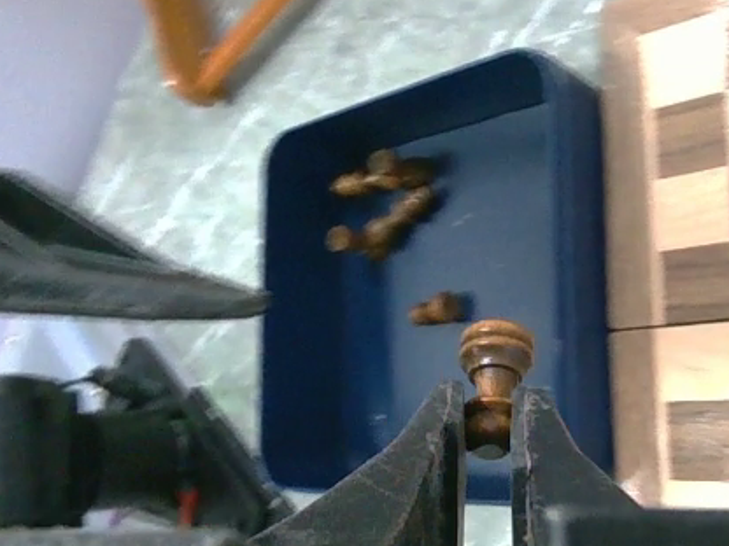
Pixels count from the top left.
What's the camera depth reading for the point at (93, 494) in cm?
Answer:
It's 47.5 cm away.
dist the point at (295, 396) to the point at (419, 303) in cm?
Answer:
Somewhere around 8.2 cm.
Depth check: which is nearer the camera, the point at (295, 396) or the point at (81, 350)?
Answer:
That would be the point at (295, 396).
